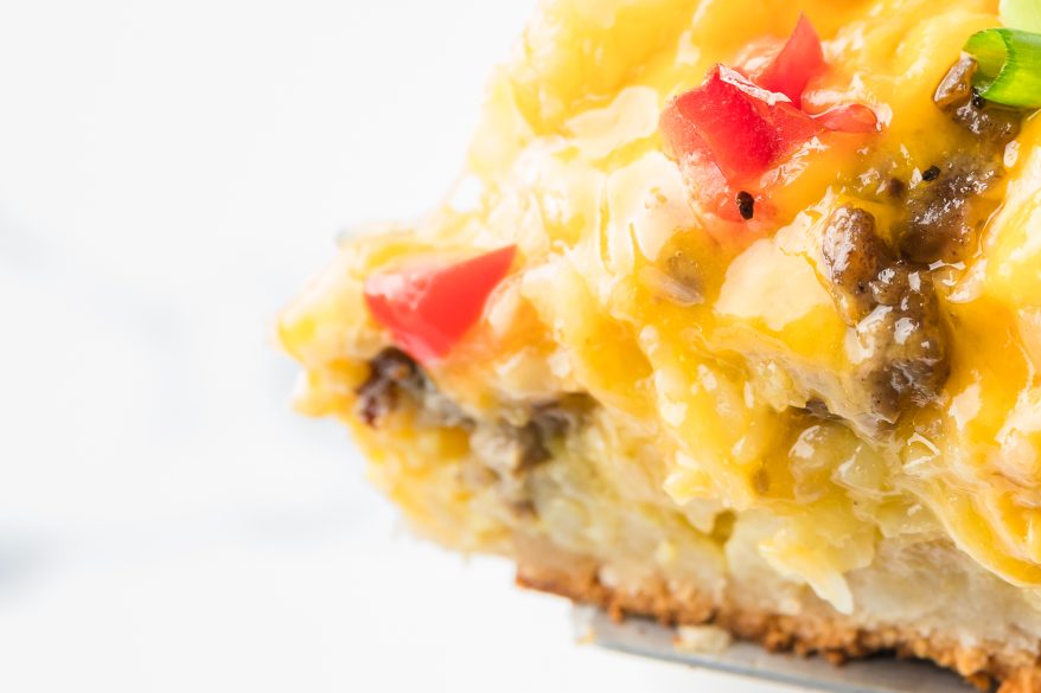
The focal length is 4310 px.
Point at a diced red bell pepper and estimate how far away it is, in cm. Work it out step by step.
Pixel: (751, 127)
Edge pixels: (669, 151), (873, 106)
Size in pixels = sqrt((873 - 669)**2 + (151 - 106)**2) = 209 px
Actual size ~ 1.7 cm
Distance = focal length * actual size / size in pixels = 4310 * 1.7 / 209 = 35.1 cm
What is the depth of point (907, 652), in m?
0.377
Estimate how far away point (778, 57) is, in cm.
36.4
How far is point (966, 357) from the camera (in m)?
0.353
